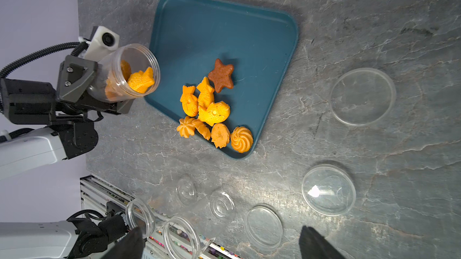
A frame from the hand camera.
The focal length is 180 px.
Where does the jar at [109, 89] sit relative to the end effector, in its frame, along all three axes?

left: 161 mm, up: 30 mm and forward: 194 mm

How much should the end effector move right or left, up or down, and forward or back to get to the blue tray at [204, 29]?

left: 34 mm, up: 104 mm and forward: 320 mm

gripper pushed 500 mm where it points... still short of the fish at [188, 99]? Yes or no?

no

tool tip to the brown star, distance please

256 mm

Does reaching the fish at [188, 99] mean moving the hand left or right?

left

